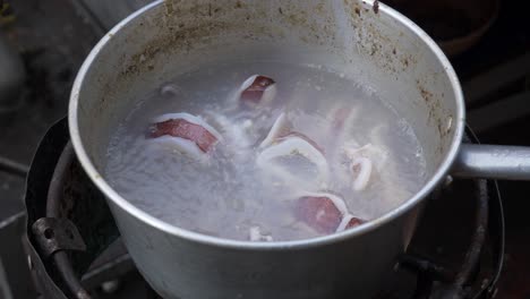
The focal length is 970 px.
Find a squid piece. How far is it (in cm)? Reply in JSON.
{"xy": [185, 134], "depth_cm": 57.7}
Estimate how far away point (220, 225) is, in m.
0.54
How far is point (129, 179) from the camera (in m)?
0.57
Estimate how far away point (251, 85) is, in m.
0.63
